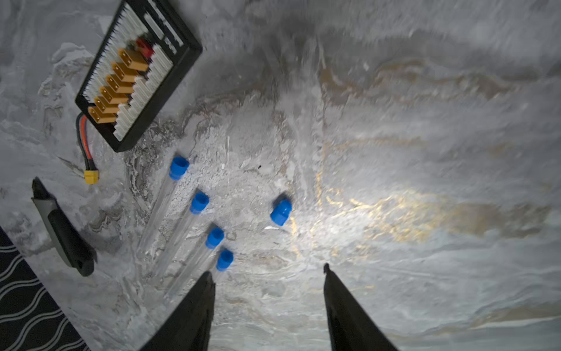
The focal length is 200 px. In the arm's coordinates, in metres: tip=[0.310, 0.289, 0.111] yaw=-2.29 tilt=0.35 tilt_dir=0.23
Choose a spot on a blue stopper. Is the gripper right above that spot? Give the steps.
Blue stopper: at (281, 212)
Spot straight below the gripper: (303, 200)
Gap right in the picture ≈ -0.018 m
Gap up in the picture ≈ -0.009 m
Picture right, in the arm's axes = (cos(yaw), sin(yaw)) = (cos(-2.29), sin(-2.29)) = (-0.659, -0.752)
Picture up, in the arm's axes = (-sin(yaw), cos(yaw)) = (0.752, -0.659)
Move = gap right × picture right + gap up × picture up = -0.018 × (-0.659, -0.752) + (-0.009) × (0.752, -0.659) = (0.005, 0.019) m
Goal = tip + move = (0.310, 0.289) + (0.005, 0.019) = (0.315, 0.308) m
Distance to move = √(0.005² + 0.019²) = 0.01965 m
Lined up (within 0.02 m)? 0.01965 < 0.02, so yes
